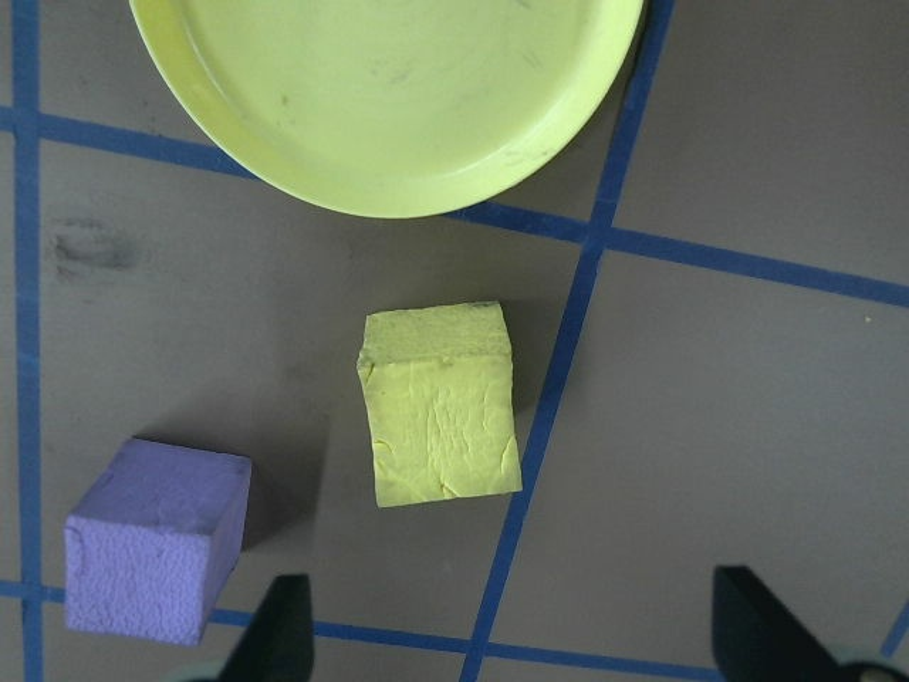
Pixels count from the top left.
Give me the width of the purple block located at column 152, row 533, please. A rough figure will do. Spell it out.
eight centimetres
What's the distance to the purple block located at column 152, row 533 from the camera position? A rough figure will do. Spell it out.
twenty-six centimetres
